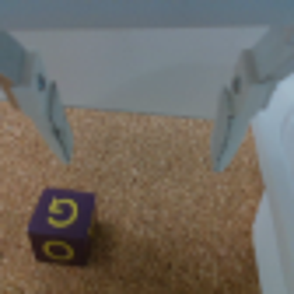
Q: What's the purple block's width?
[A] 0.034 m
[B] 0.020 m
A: [A] 0.034 m
